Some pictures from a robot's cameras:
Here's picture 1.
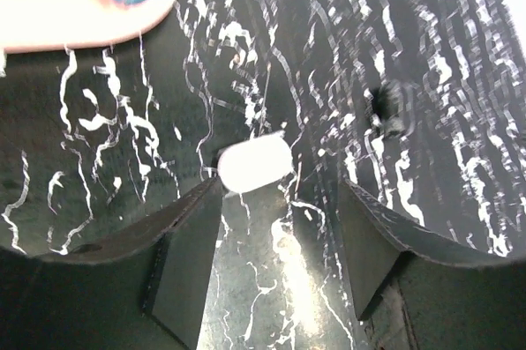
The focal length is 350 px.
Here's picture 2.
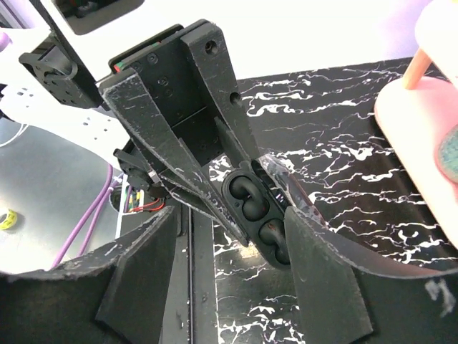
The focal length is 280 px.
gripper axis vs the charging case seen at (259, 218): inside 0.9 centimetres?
No
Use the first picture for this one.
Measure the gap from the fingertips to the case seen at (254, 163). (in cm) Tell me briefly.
roughly 14.0 centimetres
